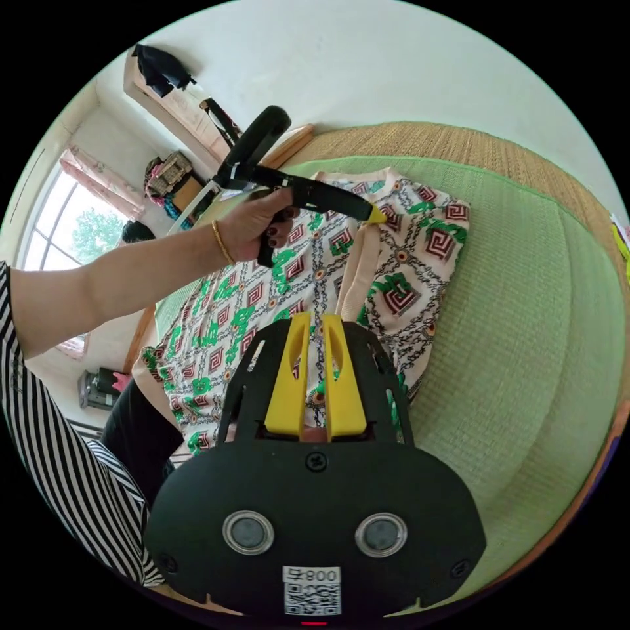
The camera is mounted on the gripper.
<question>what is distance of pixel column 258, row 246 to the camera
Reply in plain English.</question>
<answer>Pixel column 258, row 246 sits 21.4 cm from the camera.</answer>
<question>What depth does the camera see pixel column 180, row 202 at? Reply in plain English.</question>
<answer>The picture puts pixel column 180, row 202 at a depth of 160.7 cm.</answer>
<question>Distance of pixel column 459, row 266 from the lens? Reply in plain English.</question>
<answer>Pixel column 459, row 266 is at a depth of 17.1 cm.</answer>
